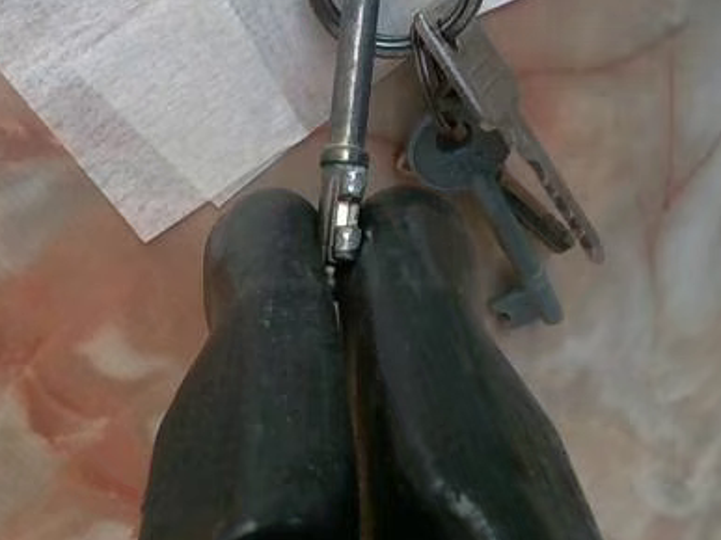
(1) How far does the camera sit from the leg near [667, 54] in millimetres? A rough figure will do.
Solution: I don't see any leg in this image.
(2) Find the snap clip and give the pixel.
Solution: [356, 49]
